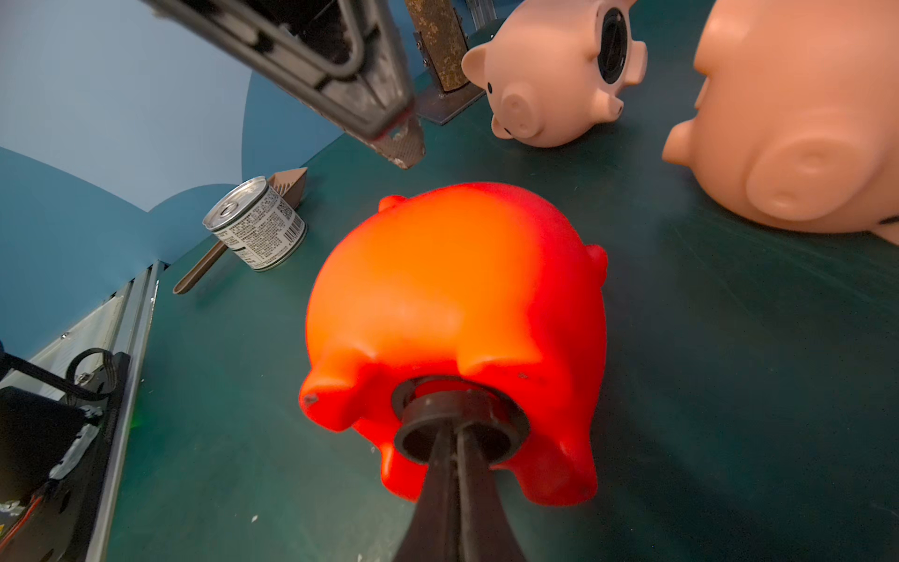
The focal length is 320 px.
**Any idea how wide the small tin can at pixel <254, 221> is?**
9.8cm or so.

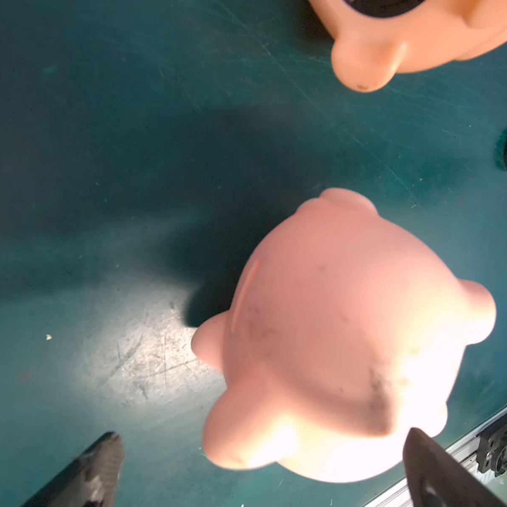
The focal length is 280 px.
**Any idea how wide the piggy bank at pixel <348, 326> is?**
9.2cm or so.

